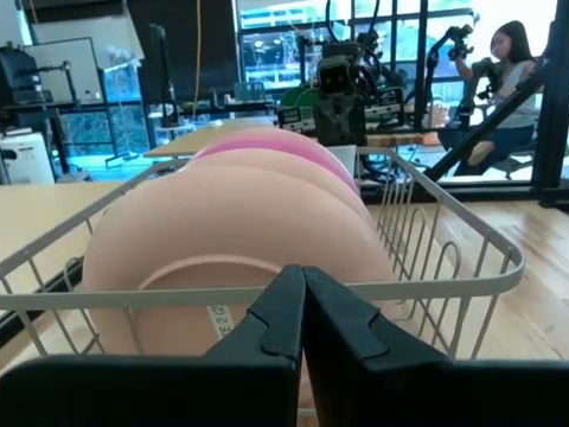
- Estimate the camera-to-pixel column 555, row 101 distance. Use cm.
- About 68.3 cm.
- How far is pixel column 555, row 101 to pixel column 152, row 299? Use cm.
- About 76.9 cm.
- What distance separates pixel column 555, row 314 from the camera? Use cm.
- About 38.2 cm.
